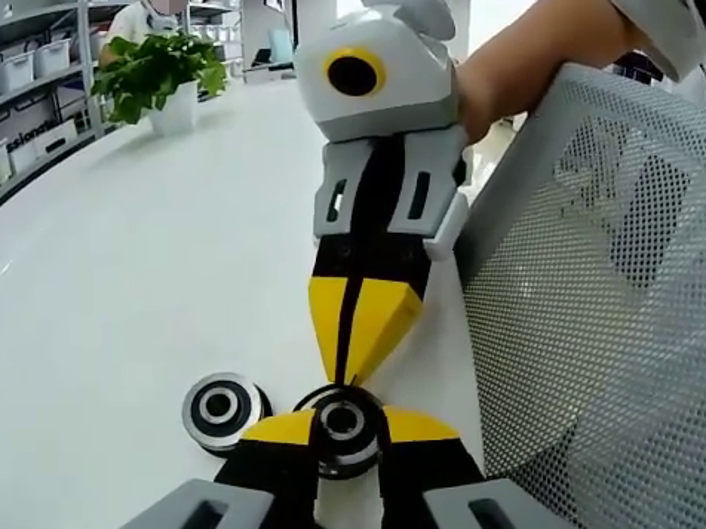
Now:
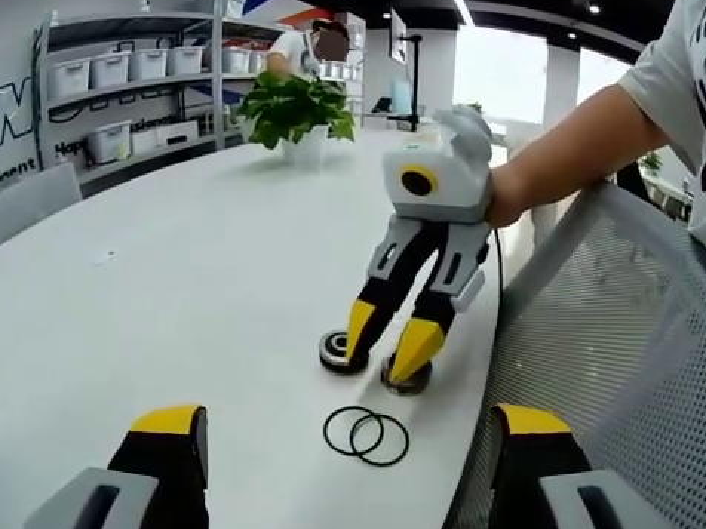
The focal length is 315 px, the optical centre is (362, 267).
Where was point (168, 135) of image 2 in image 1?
[46, 143]
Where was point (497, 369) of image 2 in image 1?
[478, 358]
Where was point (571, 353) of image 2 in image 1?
[608, 330]
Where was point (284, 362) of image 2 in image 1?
[153, 446]
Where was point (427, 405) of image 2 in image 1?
hidden
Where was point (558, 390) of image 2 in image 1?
[601, 393]
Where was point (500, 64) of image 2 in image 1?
hidden
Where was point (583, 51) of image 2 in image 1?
out of view
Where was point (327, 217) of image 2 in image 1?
[195, 185]
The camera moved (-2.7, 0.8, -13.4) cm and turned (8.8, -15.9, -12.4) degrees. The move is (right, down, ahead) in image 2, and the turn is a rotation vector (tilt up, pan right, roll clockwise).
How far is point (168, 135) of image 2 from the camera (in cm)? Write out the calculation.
In image 1: (46, 143)
Lens distortion: too large to triangulate
Depth by eye ≈ 204.4 cm
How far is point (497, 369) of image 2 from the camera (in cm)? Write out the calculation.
In image 1: (478, 358)
Lens distortion: too large to triangulate
Depth by eye ≈ 30.3 cm
